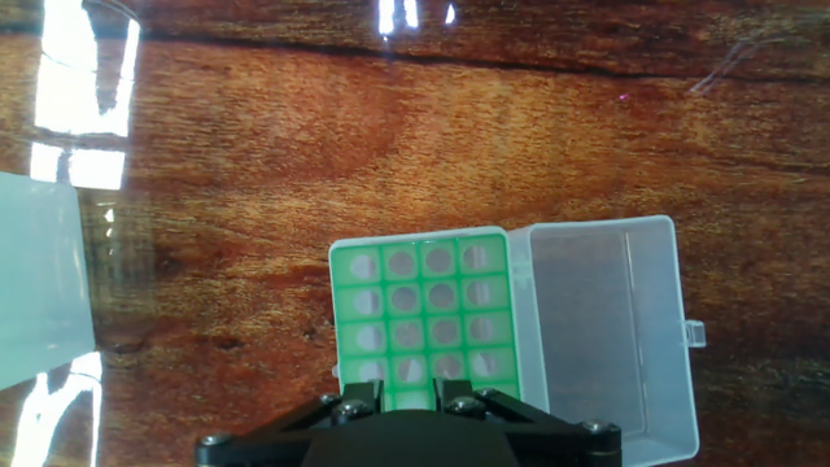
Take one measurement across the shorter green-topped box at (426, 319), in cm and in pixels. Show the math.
True size ≈ 8.4 cm
Endpoints: (336, 327), (513, 312)
Size in the image = √((513 − 336)² + (327 − 312)²) = 178 px
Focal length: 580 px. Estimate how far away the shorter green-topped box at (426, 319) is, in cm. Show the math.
Depth = focal length × true size ÷ size in the image = 580 × 8.4 ÷ 178 = 27.4 cm
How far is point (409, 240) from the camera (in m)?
0.275
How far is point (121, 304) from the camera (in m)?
0.413
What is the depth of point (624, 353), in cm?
39.9
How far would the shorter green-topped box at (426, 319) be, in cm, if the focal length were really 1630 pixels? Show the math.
Depth = focal length × true size ÷ size in the image = 1630 × 8.4 ÷ 178 = 76.9 cm
